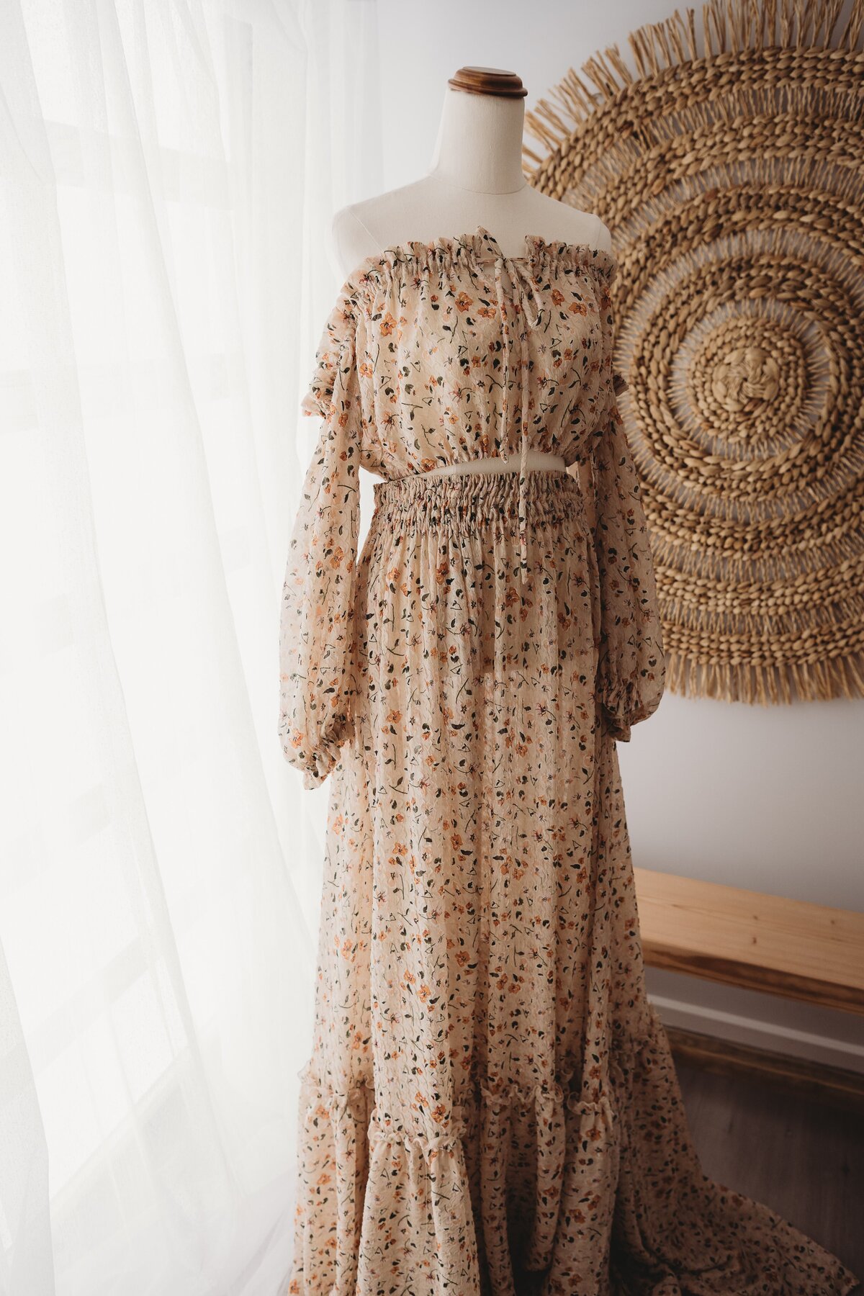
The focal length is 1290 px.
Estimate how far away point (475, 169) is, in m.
1.603
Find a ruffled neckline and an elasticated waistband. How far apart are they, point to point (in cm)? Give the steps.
Ruffled neckline: at (489, 254), depth ~ 155.3 cm
Elasticated waistband: at (476, 500), depth ~ 158.8 cm
Offset across the image ~ 29.2 cm
Depth offset = 158.8 - 155.3 = 3.5 cm
Straight-line distance = sqrt(offset across the image**2 + depth offset**2) = sqrt(29.2**2 + 3.5**2) = 29.4 cm
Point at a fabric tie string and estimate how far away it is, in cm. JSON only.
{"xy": [528, 320], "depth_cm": 153.7}
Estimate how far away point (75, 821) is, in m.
1.676
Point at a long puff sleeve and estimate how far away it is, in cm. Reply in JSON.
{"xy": [325, 563], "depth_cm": 159.0}
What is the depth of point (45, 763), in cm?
162.2
